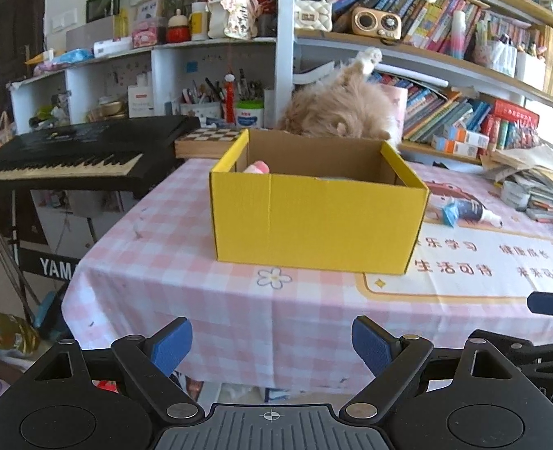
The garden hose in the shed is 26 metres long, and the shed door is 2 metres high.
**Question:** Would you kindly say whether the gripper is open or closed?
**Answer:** The gripper is open, with its two fingers apart.

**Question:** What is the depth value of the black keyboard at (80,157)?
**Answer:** Approximately 27.5 in.

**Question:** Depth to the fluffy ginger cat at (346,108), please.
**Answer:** Approximately 21.3 in.

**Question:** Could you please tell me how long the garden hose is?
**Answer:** The garden hose is 26 metres long.

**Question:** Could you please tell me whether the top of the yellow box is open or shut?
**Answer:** The top of the yellow box is open.

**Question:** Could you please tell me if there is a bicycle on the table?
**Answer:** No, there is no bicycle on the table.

